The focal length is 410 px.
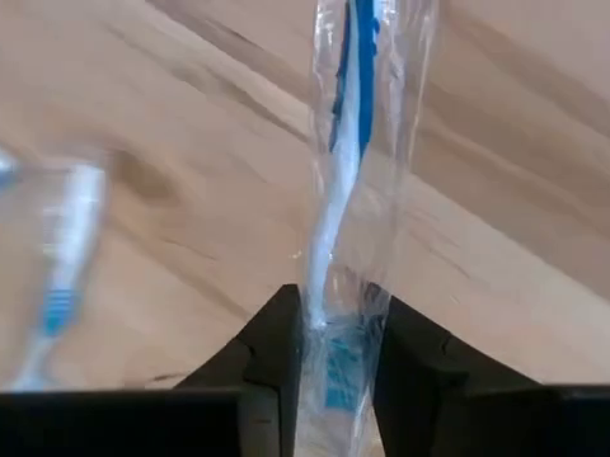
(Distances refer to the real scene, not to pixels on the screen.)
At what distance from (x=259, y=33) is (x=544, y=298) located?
0.143m

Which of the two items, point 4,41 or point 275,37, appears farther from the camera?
point 4,41

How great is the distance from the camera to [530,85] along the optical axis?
0.449 feet

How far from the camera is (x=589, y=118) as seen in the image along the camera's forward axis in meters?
0.135

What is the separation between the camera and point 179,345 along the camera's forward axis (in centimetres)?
19.6

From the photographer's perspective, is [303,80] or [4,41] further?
[4,41]

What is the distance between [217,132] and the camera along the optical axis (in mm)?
166

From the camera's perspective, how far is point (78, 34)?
16.9cm

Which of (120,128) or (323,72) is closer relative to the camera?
(323,72)

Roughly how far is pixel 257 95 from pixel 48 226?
12.3cm

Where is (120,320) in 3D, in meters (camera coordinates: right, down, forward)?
(-0.091, 0.045, 0.200)

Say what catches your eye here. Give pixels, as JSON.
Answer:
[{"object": "clear-wrapped toothbrush", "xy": [346, 189]}]

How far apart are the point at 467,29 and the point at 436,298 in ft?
0.317

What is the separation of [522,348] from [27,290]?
23.4cm

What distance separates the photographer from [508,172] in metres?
0.145

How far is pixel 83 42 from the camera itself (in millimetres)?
169

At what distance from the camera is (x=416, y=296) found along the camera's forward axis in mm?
163

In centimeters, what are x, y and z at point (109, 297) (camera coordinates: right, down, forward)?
(-9.5, 3.4, 19.8)
